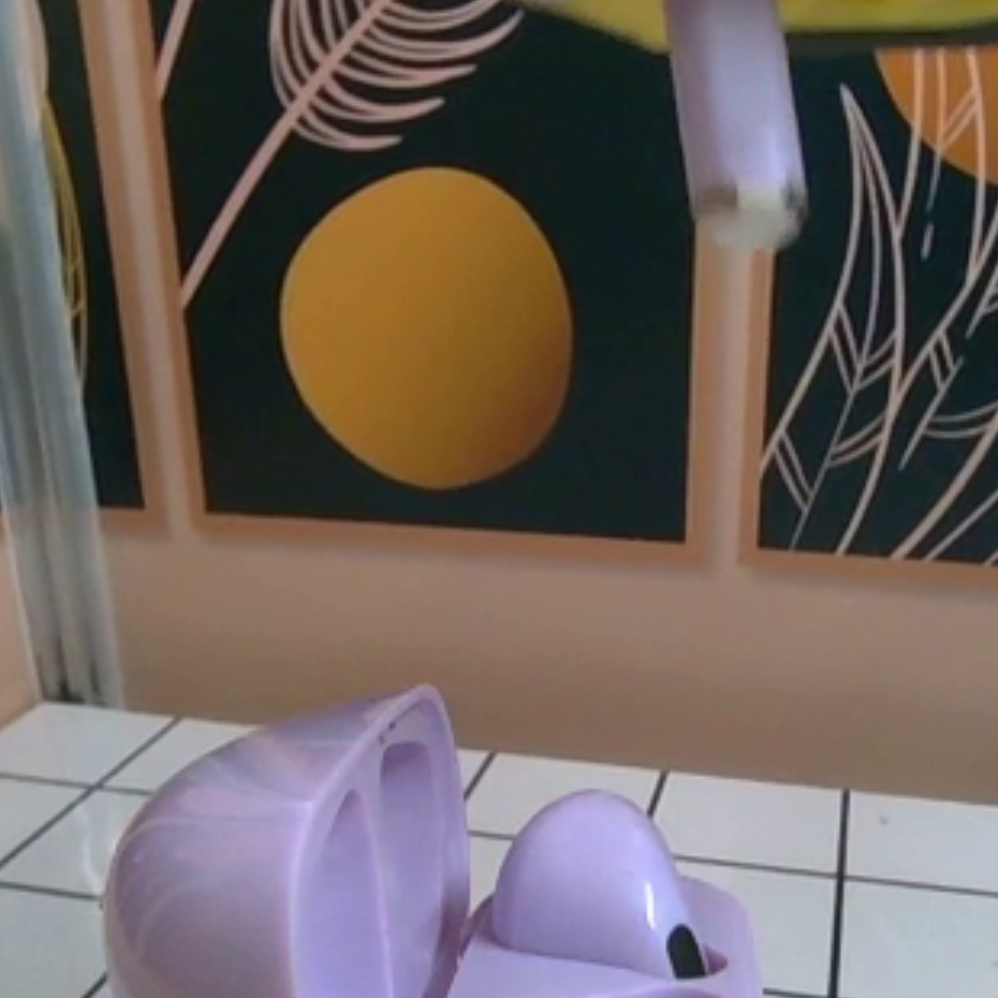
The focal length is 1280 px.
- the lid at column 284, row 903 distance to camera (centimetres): 6.1
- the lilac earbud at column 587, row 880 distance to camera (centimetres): 8.1
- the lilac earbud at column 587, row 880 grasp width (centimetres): 1.2
